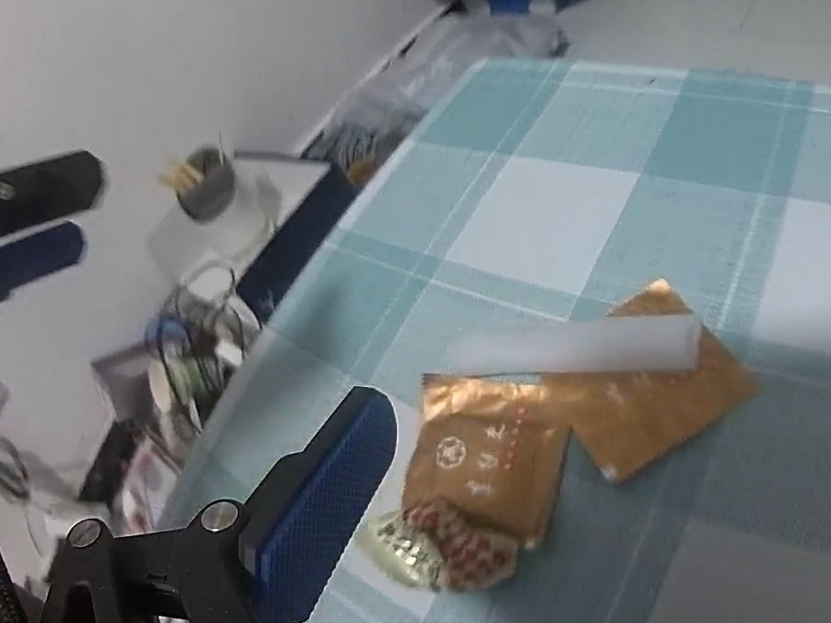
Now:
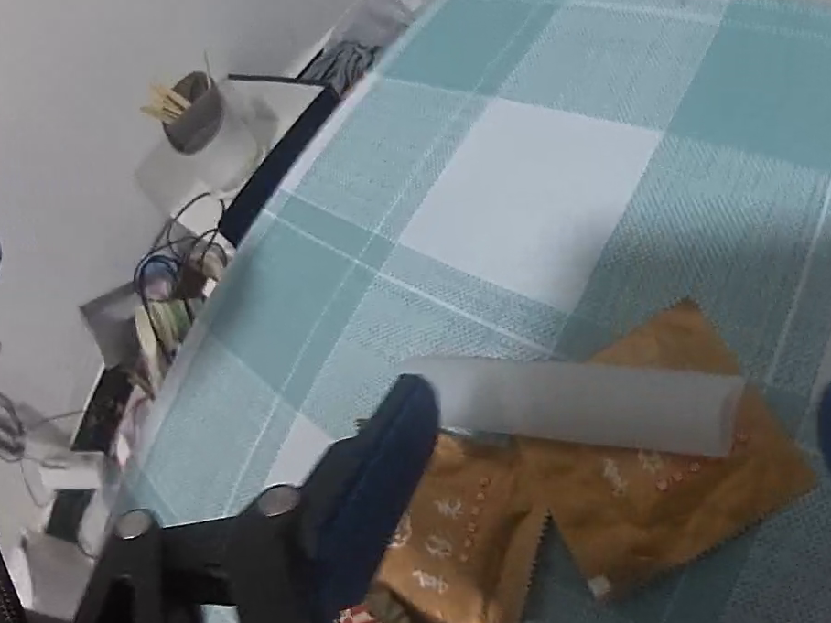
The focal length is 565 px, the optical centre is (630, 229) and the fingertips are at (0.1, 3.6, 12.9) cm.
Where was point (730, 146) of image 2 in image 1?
[688, 180]
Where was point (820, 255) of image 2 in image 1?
[753, 245]
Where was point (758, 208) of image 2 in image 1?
[708, 218]
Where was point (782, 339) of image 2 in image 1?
[728, 300]
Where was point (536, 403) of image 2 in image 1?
[556, 354]
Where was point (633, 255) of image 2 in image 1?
[621, 255]
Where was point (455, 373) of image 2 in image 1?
[493, 341]
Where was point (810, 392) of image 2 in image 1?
[751, 332]
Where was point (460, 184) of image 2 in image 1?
[491, 216]
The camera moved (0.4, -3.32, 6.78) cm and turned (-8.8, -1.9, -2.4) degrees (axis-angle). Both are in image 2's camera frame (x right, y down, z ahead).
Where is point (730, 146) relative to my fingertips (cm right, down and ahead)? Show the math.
Match in image 1: (688, 180)
Lens distortion: small
Without the rotation = (688, 180) rotated by (8.8, 1.9, 2.4) degrees = (713, 93)
Parallax in y = 93 - 146 = -53 px
Pixels from centre = 93 - 229 = -136 px
Depth = (focal length * move down - pixels from centre * move ahead) / parallax = (565 * (-3.32) - (-136) * 6.78) / (-53) = (-1875.8 - (-922.08)) / (-53) = -953.72 / (-53) = 18.0 cm
Right of the camera = (x - centre x) * depth / focal length = (730 - 630) * 18.0 / 565 = 3.2 cm
Down from the camera = (y - centre y) * depth / focal length = (146 - 229) * 18.0 / 565 = -2.6 cm
From the fingertips = (right, down, depth) - fingertips = (3.2, -2.6, 18.0) - (0.1, 3.6, 12.9) = (3.1, -6.2, 5.1) cm
Would the fingertips close on that exact spot? no
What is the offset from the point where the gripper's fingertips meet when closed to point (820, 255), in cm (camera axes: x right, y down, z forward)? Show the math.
Match in image 1: (753, 245)
Lens distortion: small
Without the rotation = (753, 245) rotated by (8.8, 1.9, 2.4) degrees = (775, 163)
Parallax in y = 163 - 255 = -92 px
Pixels from centre = 163 - 229 = -66 px
Depth = (focal length * move down - pixels from centre * move ahead) / parallax = (565 * (-3.32) - (-66) * 6.78) / (-92) = (-1875.8 - (-447.48)) / (-92) = -1428.32 / (-92) = 15.5 cm
Right of the camera ≈ 5.4 cm
Down from the camera ≈ 0.7 cm
From the fingertips = (right, down, depth) - fingertips = (5.4, 0.7, 15.5) - (0.1, 3.6, 12.9) = (5.3, -2.9, 2.6) cm
Would the fingertips close on that exact spot? no
